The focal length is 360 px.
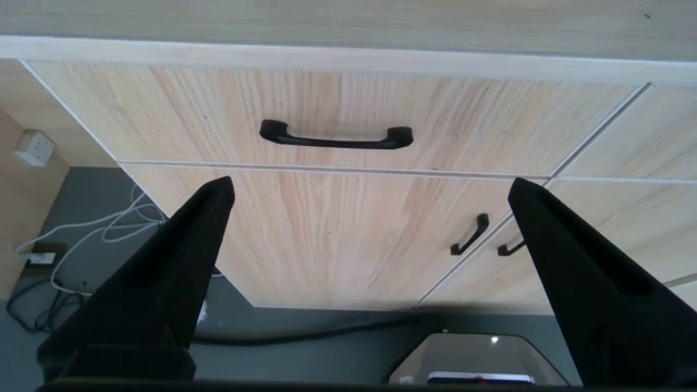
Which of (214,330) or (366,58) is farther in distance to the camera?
(214,330)

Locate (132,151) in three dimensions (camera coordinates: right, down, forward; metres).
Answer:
(-0.204, -0.046, 0.339)

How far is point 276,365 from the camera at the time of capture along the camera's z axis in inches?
36.91

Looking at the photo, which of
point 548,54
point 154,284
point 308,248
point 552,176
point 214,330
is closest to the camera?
point 154,284

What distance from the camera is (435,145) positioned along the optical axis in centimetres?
32.8

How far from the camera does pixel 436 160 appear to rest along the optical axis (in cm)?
34.8

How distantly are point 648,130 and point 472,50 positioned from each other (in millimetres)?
186

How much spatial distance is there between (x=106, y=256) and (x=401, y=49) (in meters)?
1.094

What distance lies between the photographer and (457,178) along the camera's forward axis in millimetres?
377

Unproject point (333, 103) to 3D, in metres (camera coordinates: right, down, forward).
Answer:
(-0.012, -0.075, 0.281)

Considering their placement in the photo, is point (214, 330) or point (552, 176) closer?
point (552, 176)

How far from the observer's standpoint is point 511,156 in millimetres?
341

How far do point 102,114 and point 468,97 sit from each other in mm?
290

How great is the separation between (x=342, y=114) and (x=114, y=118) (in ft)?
0.615

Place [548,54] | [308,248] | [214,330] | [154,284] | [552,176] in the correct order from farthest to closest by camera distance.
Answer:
[214,330] > [308,248] > [552,176] > [548,54] > [154,284]

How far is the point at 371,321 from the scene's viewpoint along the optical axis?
995mm

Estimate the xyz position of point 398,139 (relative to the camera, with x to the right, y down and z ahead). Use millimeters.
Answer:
(40, -50, 303)

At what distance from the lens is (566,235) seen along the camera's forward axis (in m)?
0.101

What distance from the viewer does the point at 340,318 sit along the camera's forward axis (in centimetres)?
99.5

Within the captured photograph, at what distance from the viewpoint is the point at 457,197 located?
0.413 metres

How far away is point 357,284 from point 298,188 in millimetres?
407

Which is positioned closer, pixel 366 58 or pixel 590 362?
pixel 590 362

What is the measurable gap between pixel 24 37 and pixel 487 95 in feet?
1.024
